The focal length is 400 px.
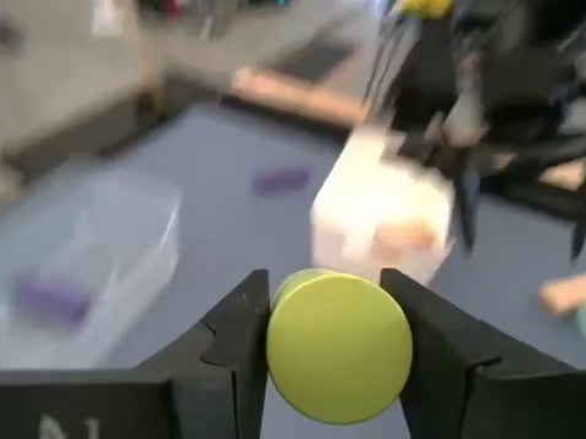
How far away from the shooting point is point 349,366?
76mm

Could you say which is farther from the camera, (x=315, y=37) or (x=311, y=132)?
(x=315, y=37)

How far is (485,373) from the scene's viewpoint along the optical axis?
2.21 inches

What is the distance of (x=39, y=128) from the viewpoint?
7.458ft

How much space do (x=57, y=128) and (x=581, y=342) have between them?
2.609 metres

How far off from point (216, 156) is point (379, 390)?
1.810 feet

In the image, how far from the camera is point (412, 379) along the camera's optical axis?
0.080 meters

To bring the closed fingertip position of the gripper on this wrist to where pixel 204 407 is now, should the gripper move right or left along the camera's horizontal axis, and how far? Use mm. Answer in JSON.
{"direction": "left", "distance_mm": 20}

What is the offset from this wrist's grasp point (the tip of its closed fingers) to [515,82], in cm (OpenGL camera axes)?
(14.1, 11.2, -15.6)

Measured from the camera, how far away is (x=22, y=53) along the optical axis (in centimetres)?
306.5

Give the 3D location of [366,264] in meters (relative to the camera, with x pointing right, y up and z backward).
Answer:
(0.074, -0.045, -0.396)

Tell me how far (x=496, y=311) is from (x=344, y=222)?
0.196 metres

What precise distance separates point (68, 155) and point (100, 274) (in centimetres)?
200.1

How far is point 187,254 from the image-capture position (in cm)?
44.3

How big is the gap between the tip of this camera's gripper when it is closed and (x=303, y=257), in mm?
345

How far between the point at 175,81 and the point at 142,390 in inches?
124.24

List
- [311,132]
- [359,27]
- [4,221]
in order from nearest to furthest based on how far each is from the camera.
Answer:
[4,221] → [311,132] → [359,27]

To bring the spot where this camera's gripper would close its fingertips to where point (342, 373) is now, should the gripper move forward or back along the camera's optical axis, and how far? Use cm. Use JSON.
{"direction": "back", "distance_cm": 3.4}

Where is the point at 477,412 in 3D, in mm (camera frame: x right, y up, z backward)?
(27, -29, -58)

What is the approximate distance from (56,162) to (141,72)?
125.1cm

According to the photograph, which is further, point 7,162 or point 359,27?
point 359,27

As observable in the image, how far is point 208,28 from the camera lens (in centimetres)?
386.9

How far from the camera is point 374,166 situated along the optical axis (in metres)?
0.521

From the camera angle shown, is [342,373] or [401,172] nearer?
[342,373]

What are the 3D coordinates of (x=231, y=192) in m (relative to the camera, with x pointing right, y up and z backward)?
(-0.084, 0.037, -0.535)

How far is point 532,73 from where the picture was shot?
26.0 centimetres

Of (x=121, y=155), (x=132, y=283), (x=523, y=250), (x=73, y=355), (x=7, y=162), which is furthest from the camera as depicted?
(x=7, y=162)
